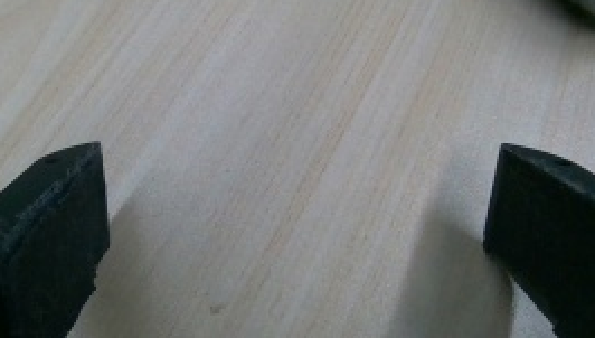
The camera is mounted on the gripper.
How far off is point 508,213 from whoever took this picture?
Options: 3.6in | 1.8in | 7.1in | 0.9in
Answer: 3.6in
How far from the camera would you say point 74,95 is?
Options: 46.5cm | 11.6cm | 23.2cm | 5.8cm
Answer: 11.6cm
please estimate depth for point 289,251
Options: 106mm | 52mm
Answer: 106mm
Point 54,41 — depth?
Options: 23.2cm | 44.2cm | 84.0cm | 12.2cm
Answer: 12.2cm
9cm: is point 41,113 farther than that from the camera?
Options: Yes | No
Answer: Yes
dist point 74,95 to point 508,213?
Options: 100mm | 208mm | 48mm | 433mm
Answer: 100mm
